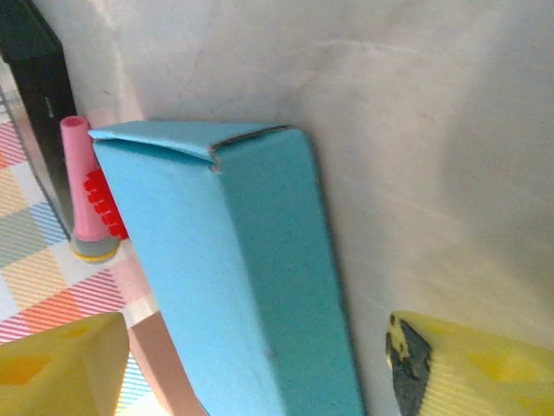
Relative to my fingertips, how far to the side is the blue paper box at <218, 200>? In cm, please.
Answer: 1.0 centimeters to the left
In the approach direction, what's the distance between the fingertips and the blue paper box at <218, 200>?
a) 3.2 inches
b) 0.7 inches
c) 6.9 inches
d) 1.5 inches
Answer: b
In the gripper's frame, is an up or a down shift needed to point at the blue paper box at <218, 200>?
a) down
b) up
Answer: b
